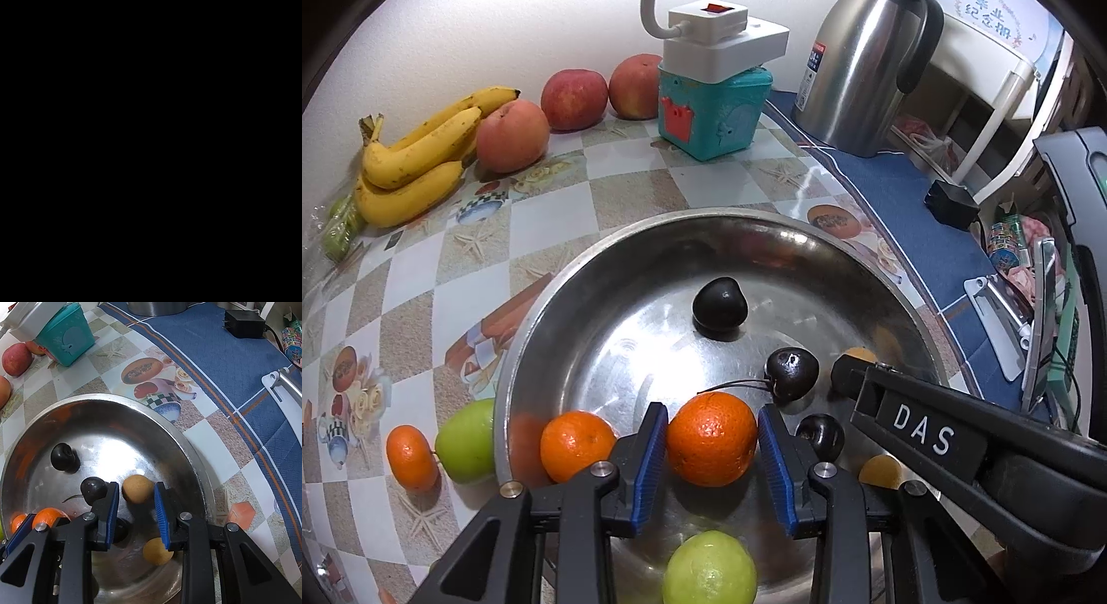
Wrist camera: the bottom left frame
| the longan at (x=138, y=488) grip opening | 2.3 cm. |
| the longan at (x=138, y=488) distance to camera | 11.1 cm. |
